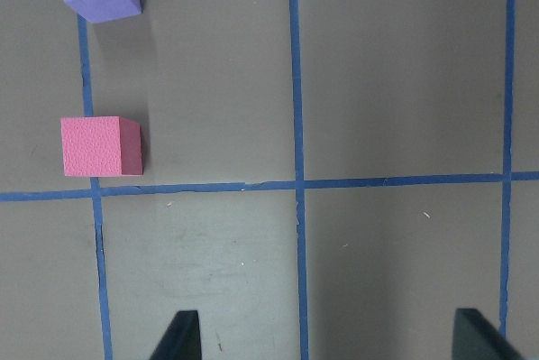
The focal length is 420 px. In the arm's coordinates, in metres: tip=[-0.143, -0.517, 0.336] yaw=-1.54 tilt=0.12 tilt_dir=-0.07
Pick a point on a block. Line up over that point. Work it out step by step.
Block: pixel (101, 146)
Going straight down, the gripper lands at: (309, 224)
Offset right in the image ≈ -0.211 m
Offset up in the image ≈ 0.088 m
Image right, in the arm's axes = (cos(yaw), sin(yaw)) = (cos(-1.54), sin(-1.54)) = (0.031, -1.000)
Image up, in the arm's axes = (-sin(yaw), cos(yaw)) = (1.000, 0.031)
Move = offset right × image right + offset up × image up = -0.211 × (0.031, -1.000) + 0.088 × (1.000, 0.031) = (0.081, 0.214) m
Goal = tip + move = (-0.143, -0.517) + (0.081, 0.214) = (-0.062, -0.303) m
Distance to move = √(0.081² + 0.214²) = 0.229 m
Lined up to begin with (within 0.02 m)? 0.229 ≥ 0.02, so no
